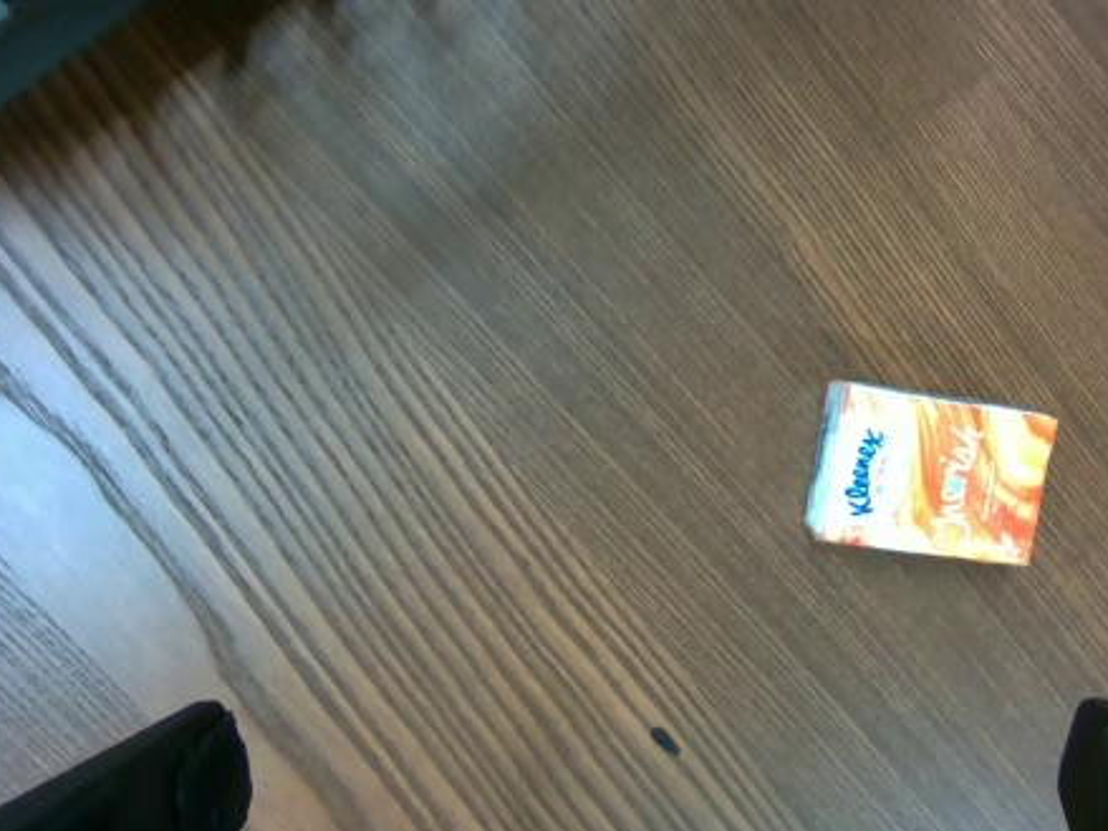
What width must the gripper clear to close on the orange pack? Round it.
2 inches.
The orange pack, length end to end? Round it.
3 inches.
